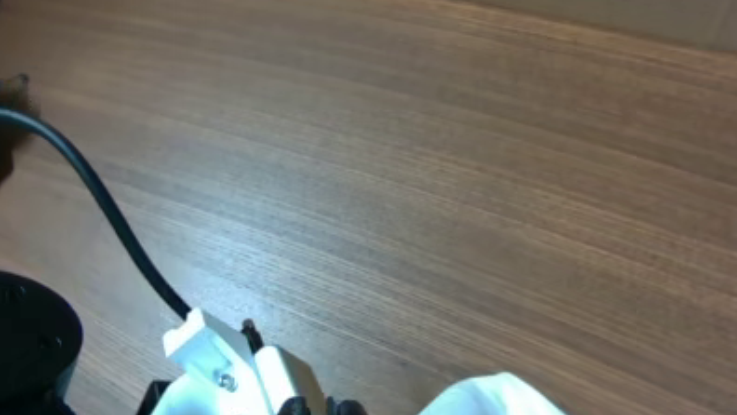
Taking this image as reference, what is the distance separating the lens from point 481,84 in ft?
1.466

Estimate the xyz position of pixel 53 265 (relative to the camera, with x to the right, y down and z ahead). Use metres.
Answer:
(-0.245, 0.045, 0.454)

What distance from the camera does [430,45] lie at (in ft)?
1.554

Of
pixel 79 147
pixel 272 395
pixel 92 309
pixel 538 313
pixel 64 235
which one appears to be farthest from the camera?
pixel 79 147

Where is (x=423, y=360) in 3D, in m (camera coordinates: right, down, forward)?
(0.032, 0.091, 0.363)

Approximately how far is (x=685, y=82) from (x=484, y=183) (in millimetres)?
149

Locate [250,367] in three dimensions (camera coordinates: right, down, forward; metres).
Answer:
(-0.043, 0.058, 0.216)

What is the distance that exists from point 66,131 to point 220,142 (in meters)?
0.158

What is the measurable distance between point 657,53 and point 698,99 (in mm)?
46

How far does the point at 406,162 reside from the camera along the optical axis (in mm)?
430

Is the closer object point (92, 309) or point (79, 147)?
point (92, 309)

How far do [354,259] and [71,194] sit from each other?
0.253m

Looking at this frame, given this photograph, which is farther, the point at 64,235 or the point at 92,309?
the point at 64,235

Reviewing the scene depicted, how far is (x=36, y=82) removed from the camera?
1.832 ft

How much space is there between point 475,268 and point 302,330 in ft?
0.383

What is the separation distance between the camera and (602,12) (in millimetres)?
431

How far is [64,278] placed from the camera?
44.6cm

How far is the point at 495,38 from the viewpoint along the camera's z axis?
1.522 ft

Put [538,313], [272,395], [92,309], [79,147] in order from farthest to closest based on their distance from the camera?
1. [79,147]
2. [92,309]
3. [538,313]
4. [272,395]

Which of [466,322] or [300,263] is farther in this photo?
[300,263]

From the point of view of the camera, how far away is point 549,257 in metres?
0.377

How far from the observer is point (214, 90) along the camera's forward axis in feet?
1.646

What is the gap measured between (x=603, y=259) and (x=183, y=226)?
0.950ft
